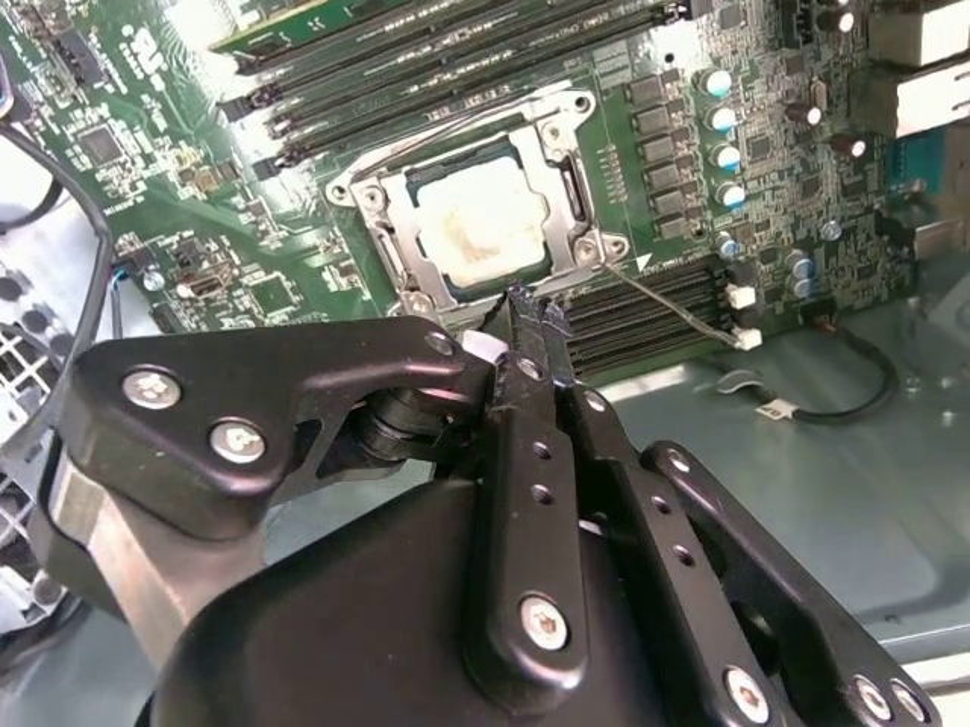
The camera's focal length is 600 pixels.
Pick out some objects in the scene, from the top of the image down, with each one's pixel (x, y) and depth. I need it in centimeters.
1. green RAM module: [306, 23], 17.6 cm
2. green motherboard: [250, 162], 21.9 cm
3. black cable: [55, 190], 22.7 cm
4. black cable: [890, 379], 21.1 cm
5. black cable: [28, 435], 19.7 cm
6. black cable: [73, 614], 25.8 cm

